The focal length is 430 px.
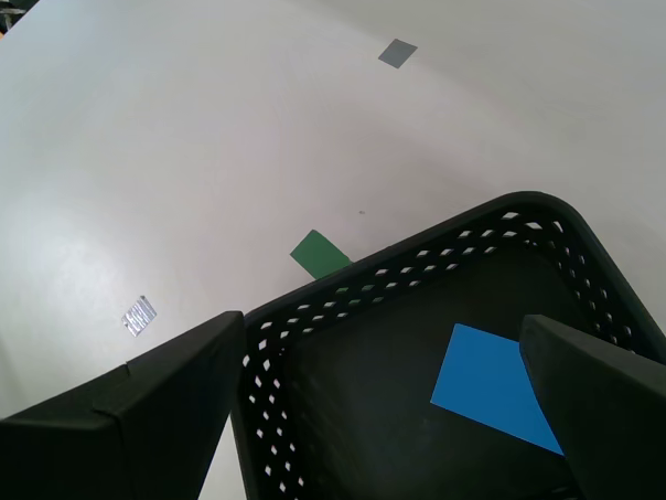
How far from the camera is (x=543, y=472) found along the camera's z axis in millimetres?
212

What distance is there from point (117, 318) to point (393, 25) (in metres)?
0.335

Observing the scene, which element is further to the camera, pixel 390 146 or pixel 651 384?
pixel 390 146

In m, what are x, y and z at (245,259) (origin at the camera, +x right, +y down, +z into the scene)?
(-0.066, 0.008, 0.325)

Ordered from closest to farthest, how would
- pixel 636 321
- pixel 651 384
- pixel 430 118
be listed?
pixel 651 384 < pixel 636 321 < pixel 430 118

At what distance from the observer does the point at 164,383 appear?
0.069m

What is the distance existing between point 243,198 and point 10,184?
29.5 cm

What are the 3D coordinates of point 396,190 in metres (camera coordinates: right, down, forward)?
(0.045, -0.042, 0.304)

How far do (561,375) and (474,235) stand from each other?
0.491 ft

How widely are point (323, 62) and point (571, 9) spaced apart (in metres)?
0.198

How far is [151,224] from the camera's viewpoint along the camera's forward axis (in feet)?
1.216

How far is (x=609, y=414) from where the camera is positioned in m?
0.073

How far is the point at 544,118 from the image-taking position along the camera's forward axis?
0.286 metres

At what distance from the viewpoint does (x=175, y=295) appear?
334 mm

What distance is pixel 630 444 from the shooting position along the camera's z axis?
0.225 ft

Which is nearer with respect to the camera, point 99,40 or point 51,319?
point 51,319

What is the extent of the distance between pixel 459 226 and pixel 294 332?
0.390 ft

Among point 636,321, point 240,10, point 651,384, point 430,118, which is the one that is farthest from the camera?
point 240,10

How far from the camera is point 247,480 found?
0.665 feet

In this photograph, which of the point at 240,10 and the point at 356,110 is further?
the point at 240,10

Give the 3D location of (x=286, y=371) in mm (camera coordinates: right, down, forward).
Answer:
(-30, 79, 278)

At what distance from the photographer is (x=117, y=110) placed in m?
0.450

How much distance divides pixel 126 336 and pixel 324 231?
17.7 centimetres
